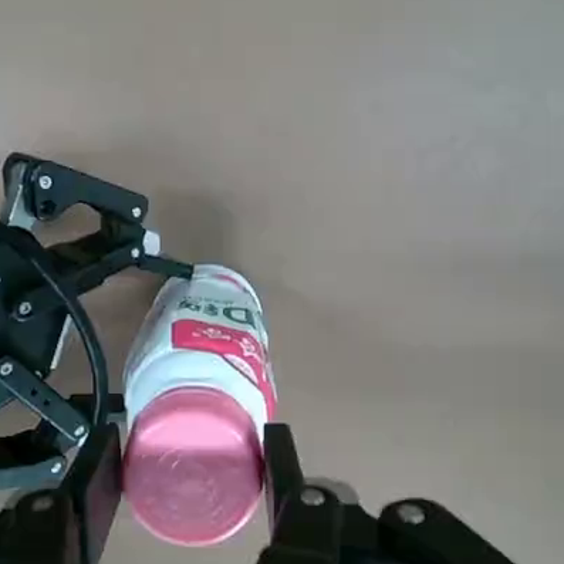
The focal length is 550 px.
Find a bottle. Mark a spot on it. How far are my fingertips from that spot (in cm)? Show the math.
Where the fingertips would meet: pixel (194, 445), depth ≈ 15.6 cm
Bottle: pixel (199, 377), depth ≈ 16.4 cm
Forward = object depth - fingertip depth = 16.4 - 15.6 = 0.8 cm
Right of the fingertips ≈ 0.1 cm
Down from the fingertips ≈ -1.7 cm
Total distance = √(forward² + right² + down²) = √(0.8² + 0.1² + (-1.7)²) = 1.9 cm
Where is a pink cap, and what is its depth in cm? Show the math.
Position in the image: (192, 452)
Edge pixels: (193, 387), (193, 544)
Apparent size = 544 - 387 = 157 px
Real size ≈ 4.0 cm
Distance = focal length × real size / apparent size = 550 × 4.0 / 157 = 14.0 cm
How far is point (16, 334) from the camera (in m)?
0.218
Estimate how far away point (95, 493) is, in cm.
12.1
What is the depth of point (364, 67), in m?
0.330
